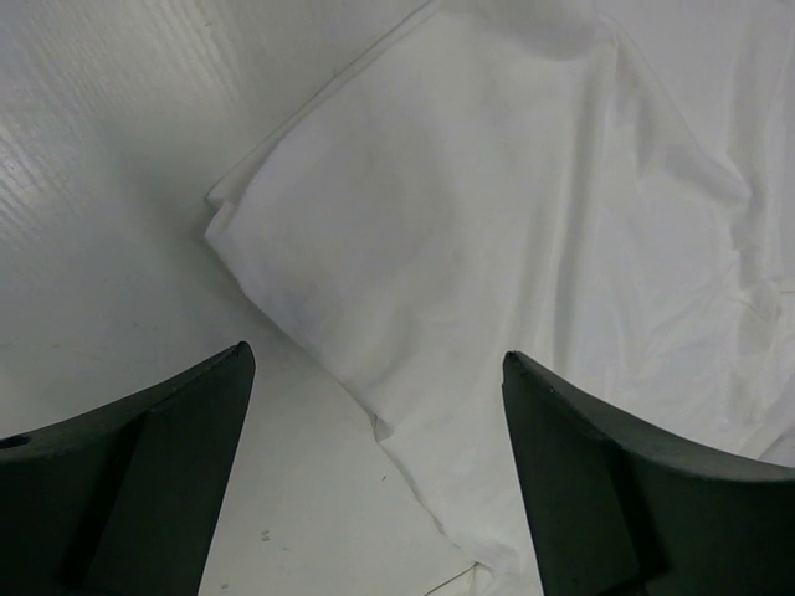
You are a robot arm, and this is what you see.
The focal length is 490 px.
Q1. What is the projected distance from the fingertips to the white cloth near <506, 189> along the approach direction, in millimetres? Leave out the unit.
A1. 155

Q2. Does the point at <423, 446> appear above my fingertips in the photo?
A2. No.

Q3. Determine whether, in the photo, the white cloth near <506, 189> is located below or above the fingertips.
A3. Above.

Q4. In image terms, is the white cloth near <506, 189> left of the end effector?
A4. No.

